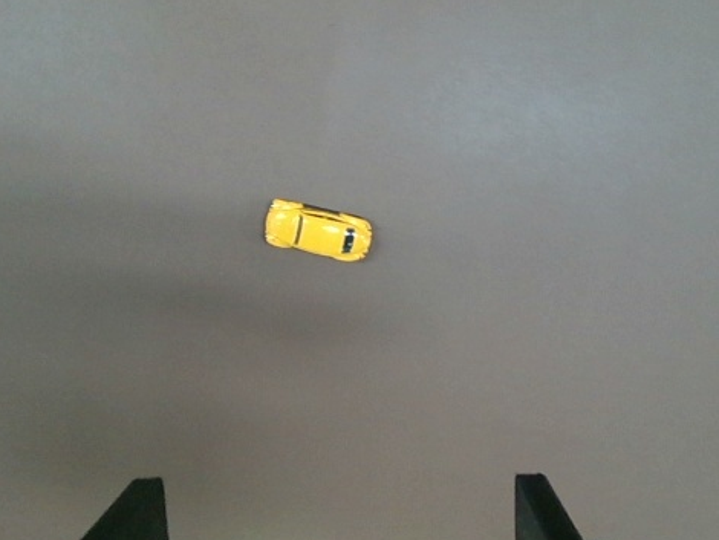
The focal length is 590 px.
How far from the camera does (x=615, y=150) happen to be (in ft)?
1.890

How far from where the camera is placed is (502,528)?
664 millimetres

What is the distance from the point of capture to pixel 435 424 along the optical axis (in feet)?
2.128

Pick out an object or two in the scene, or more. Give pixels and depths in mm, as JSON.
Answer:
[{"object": "car", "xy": [317, 228], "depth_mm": 576}]

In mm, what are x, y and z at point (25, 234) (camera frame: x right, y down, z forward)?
(-363, -38, 653)

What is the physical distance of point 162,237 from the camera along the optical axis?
639 millimetres

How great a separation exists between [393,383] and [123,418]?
1.027 ft

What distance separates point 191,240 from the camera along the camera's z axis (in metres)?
0.637

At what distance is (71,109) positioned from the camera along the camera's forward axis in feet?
2.042

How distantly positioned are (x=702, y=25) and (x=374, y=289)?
0.410 meters

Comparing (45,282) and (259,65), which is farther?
(45,282)

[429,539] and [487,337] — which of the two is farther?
[429,539]

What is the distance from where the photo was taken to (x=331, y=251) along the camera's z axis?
0.585 meters

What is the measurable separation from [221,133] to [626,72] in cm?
40.7

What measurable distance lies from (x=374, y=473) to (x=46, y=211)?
458mm

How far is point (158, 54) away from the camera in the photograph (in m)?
0.603

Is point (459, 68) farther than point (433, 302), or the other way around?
point (433, 302)

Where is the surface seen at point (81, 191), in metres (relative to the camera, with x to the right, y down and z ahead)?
(-0.295, -0.083, 0.638)
